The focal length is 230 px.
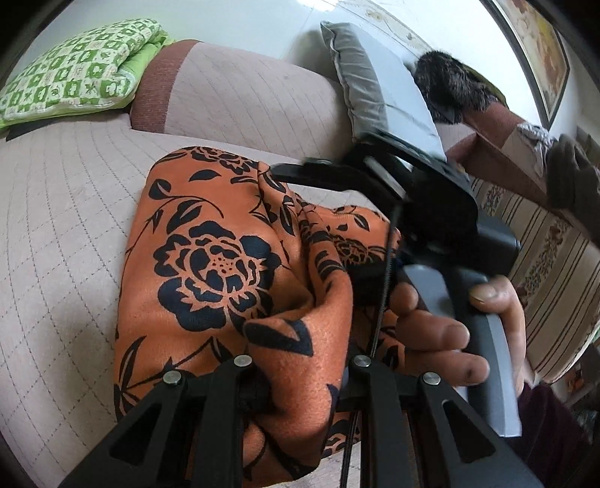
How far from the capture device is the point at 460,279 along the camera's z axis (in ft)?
0.375

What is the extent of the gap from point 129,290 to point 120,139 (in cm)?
39.0

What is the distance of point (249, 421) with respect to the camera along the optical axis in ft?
0.232

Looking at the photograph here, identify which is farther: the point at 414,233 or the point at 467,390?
the point at 414,233

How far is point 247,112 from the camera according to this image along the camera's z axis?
0.436 metres

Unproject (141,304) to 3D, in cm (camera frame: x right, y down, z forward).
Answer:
(-8.1, 2.5, 9.6)

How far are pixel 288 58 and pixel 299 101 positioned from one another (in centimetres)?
28.8

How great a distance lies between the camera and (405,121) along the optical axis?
1.546 feet

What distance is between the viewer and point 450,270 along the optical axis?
0.120 meters

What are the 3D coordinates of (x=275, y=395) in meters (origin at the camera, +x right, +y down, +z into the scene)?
(-0.008, 0.045, 0.065)

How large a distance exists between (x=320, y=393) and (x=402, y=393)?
2.9cm

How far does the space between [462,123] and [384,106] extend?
0.432 m

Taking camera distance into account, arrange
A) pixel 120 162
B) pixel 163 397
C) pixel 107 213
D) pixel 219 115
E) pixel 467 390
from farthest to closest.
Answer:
pixel 219 115 > pixel 120 162 > pixel 107 213 > pixel 467 390 > pixel 163 397

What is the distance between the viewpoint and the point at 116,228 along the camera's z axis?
0.182m

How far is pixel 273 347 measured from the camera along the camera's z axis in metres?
0.068

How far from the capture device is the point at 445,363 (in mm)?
85

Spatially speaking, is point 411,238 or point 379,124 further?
point 379,124

